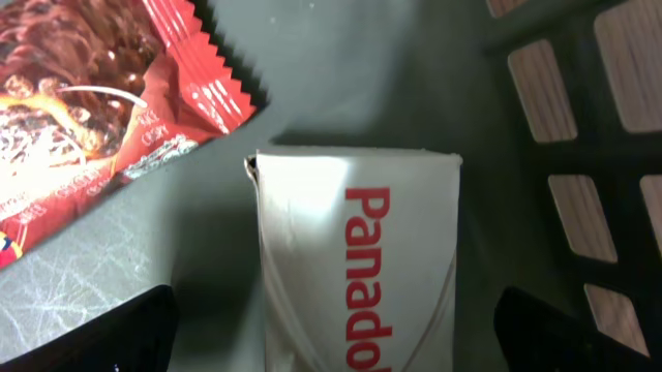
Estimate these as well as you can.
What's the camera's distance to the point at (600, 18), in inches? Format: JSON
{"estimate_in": 2.7}

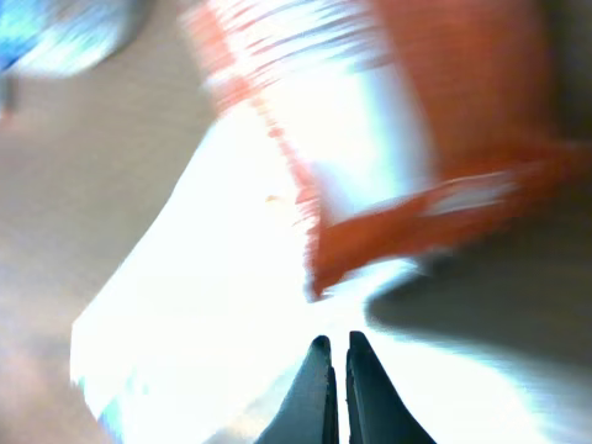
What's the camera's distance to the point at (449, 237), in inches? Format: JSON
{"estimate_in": 3.4}

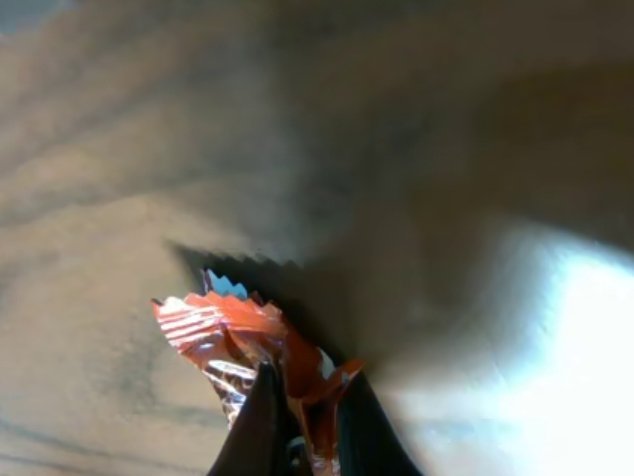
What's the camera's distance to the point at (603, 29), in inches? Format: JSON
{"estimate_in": 2.1}

